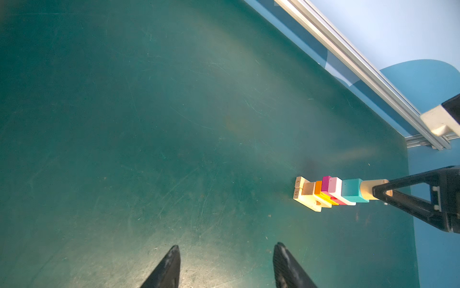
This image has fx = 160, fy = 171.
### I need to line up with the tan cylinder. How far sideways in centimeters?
right: 22.8 cm

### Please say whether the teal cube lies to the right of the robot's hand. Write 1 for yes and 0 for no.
1

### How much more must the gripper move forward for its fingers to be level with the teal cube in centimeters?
16.6 cm

